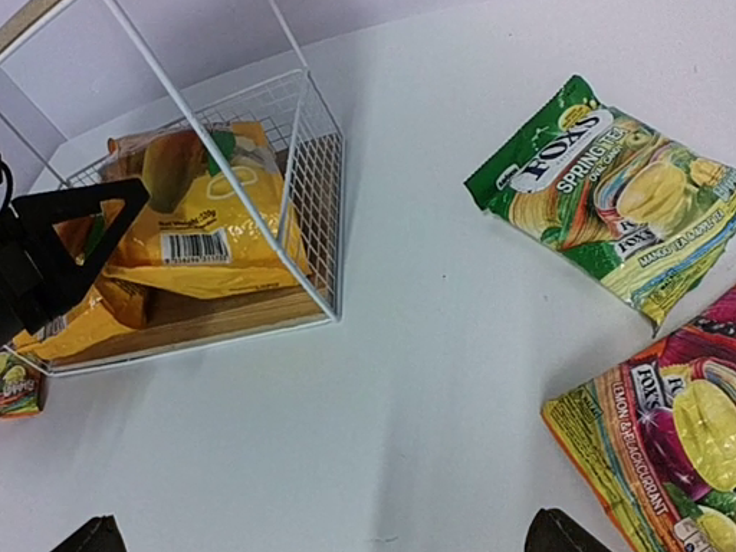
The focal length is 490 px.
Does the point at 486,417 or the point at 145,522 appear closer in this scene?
the point at 486,417

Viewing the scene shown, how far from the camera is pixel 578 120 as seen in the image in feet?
1.050

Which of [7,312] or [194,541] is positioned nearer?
[7,312]

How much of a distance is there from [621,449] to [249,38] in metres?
0.667

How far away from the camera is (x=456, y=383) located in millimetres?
269

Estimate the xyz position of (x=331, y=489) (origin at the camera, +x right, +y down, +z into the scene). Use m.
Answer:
(-0.019, 0.118, 0.256)

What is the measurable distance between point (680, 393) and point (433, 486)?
131 millimetres

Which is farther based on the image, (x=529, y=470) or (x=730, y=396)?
(x=529, y=470)

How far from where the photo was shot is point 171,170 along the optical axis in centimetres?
32.8

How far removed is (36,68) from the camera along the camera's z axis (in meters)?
0.699

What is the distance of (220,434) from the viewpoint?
0.991 feet

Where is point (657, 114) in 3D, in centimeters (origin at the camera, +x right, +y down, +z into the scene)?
(22.6, -12.6, 32.7)

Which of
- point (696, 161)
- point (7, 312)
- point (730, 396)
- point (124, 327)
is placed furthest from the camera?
point (124, 327)

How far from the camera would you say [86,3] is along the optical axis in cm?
59.6

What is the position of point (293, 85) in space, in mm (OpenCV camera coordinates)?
(-82, -221, 539)

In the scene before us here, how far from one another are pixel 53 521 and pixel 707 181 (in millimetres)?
524

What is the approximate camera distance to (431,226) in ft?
1.122

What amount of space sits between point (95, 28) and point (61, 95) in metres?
0.191

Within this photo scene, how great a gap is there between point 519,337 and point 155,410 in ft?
0.849

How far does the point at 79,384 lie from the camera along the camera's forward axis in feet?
1.251

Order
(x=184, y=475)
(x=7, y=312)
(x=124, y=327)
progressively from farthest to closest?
(x=124, y=327)
(x=184, y=475)
(x=7, y=312)

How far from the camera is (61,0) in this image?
0.151m

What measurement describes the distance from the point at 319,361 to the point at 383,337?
4.3 centimetres
